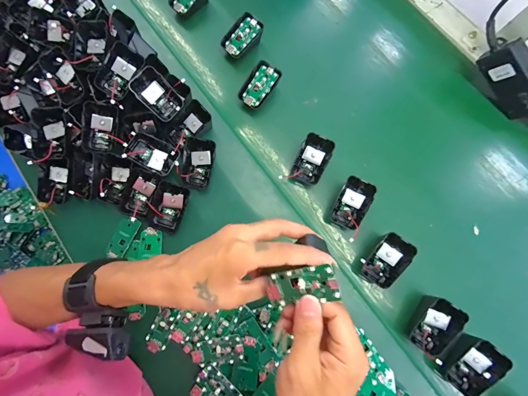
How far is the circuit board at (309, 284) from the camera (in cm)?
24.8
